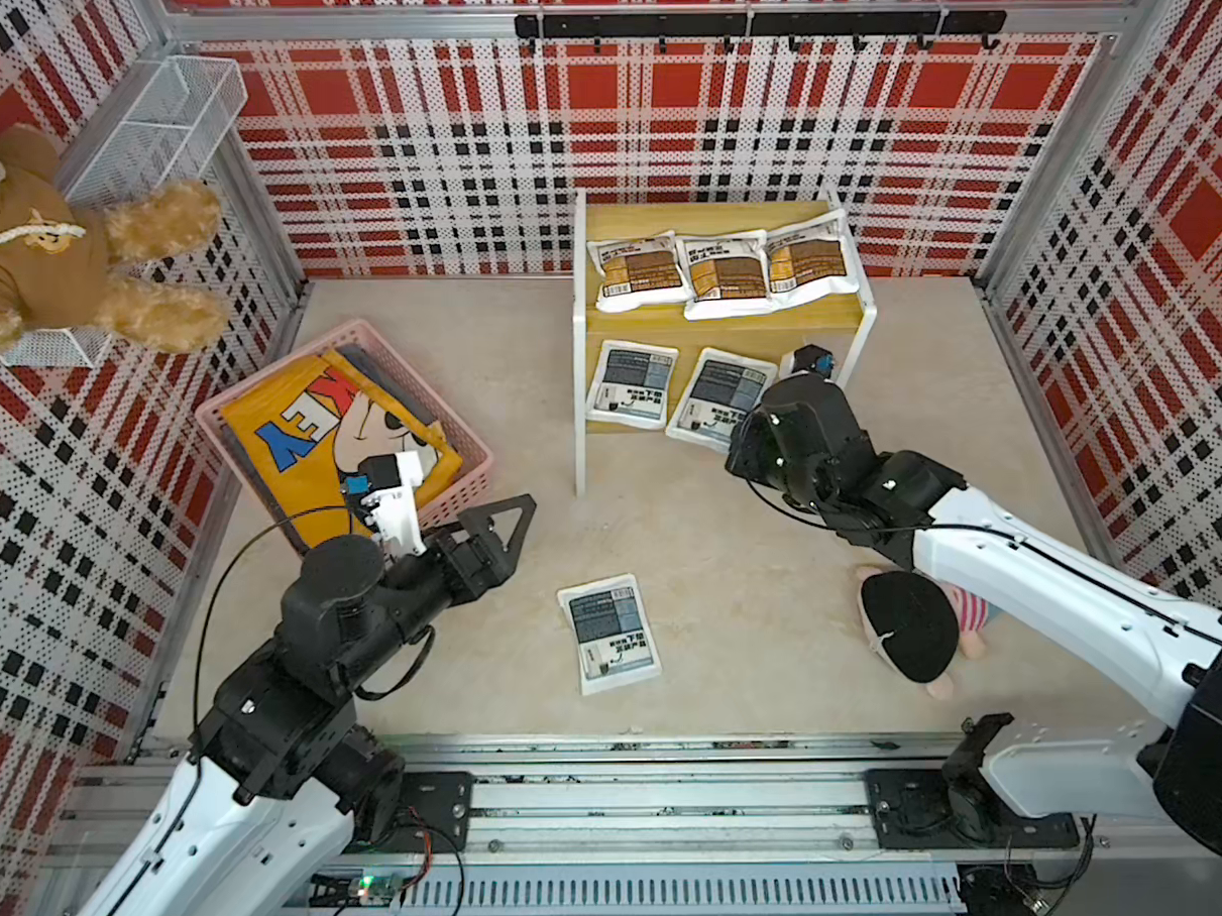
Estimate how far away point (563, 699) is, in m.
0.826
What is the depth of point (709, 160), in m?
1.122
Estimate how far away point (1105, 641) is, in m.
0.454
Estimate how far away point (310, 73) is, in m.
0.988
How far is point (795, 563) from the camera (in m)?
0.924
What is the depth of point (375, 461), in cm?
63.5
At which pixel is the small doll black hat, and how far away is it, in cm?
(914, 630), 77.8 cm
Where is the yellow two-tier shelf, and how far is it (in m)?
(686, 305), 0.730 m
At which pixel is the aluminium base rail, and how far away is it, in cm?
(861, 824), 74.7 cm
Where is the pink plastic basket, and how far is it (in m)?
(358, 340), 1.089 m
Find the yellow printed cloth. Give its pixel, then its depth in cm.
(299, 434), 95.3 cm
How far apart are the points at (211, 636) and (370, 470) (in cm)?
43.7
